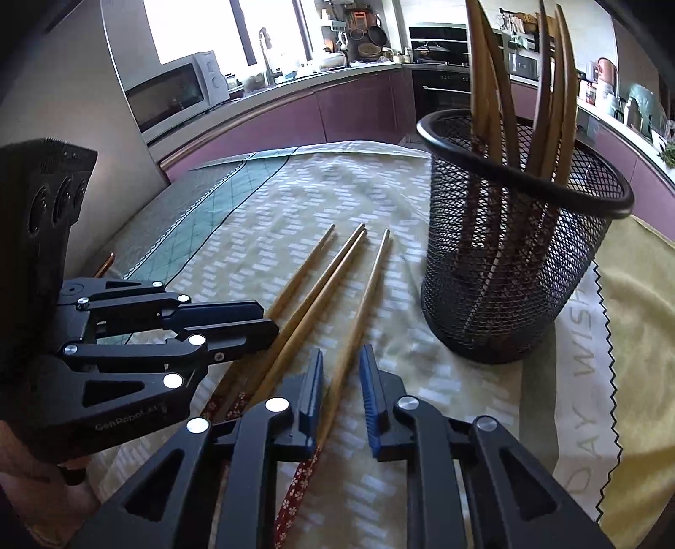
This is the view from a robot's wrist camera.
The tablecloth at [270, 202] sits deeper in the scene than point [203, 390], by 0.116 m.
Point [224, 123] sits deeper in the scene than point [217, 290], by 0.410 m.
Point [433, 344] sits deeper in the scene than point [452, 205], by 0.043 m.
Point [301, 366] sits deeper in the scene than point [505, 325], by 0.040 m.
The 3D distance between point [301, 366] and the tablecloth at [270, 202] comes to 0.176 m.
